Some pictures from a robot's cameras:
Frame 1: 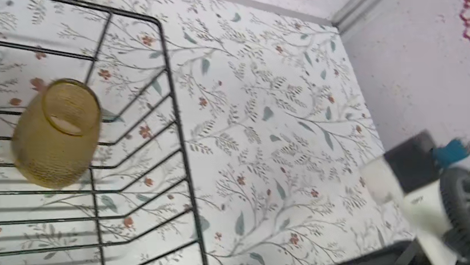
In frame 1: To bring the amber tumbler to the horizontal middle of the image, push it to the right.
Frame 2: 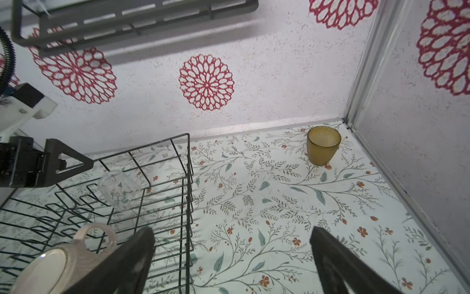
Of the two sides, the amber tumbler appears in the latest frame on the right.
